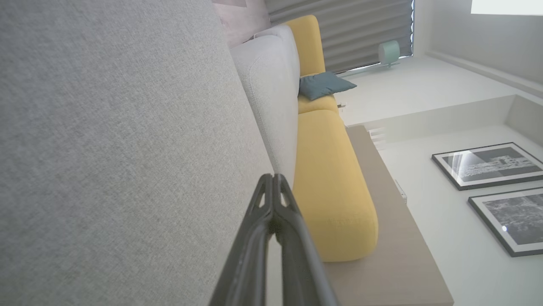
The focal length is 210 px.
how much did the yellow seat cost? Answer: can't tell from a photo
Where along the depth axis is the surface at (423, 92), counting from the camera? In metres, please. Answer: around 2.17 m
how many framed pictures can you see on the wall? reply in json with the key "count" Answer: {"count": 2}
How far away does the blue-grey pillow at (324, 84) sit from the point where this was shot? In metres, please. Answer: around 1.90 m
Need to know the nearer one: the surface at (194, 21) or the surface at (496, 163). Answer: the surface at (194, 21)
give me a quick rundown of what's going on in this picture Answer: it's a tilted view of a bright indoor seating area, with a big grey fabric surface up close and yellow upholstered seating beyond it. there's a teal cushion further back, framed black and white pictures on a pale wall, and grey slatted blinds at the far end. dark gripper fingers poke in from the bottom.
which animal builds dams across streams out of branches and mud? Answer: a beaver
